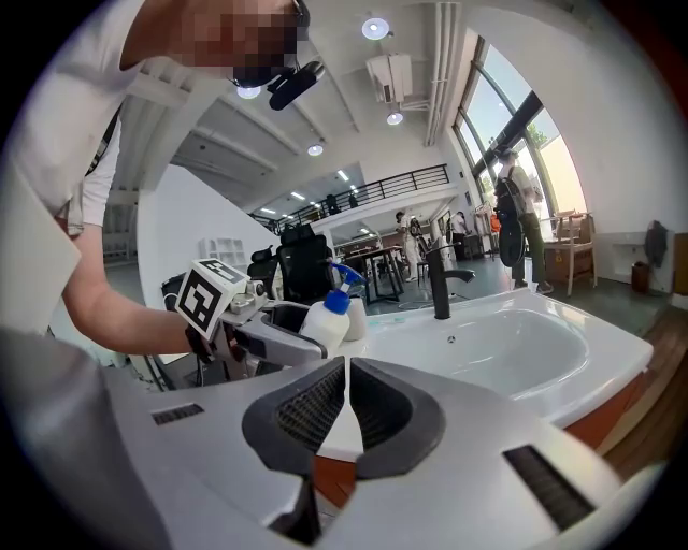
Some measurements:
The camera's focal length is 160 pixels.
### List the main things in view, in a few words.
Sink, faucet, pump bottle, grippers, chairs, people, windows

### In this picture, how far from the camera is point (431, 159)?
5.28 m

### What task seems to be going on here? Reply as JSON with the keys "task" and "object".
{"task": "handling a bottle beside a sink with a hand-held gripper", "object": "white pump bottle with a blue top"}

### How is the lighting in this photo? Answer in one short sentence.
The room is brightly lit by ceiling lights and large windows.

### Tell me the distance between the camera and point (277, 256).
1.60 m

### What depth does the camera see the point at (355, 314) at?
0.39 m

